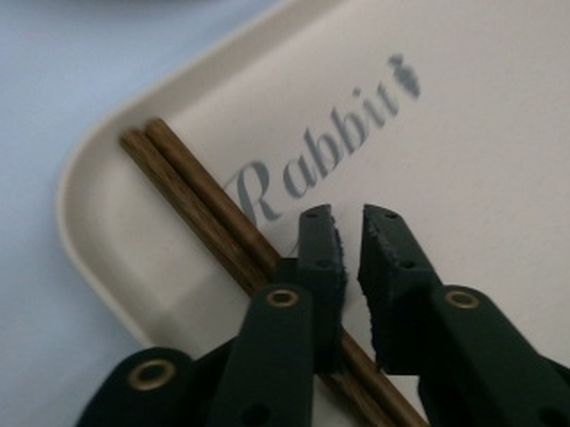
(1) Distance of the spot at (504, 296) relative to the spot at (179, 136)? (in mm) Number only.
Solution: 119
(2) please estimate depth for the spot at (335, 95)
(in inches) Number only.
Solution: 5.6
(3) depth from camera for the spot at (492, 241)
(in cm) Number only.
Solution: 12.4
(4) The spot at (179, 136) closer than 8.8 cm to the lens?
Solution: No
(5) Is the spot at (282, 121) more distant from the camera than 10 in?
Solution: No
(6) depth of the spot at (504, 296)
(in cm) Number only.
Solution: 11.8
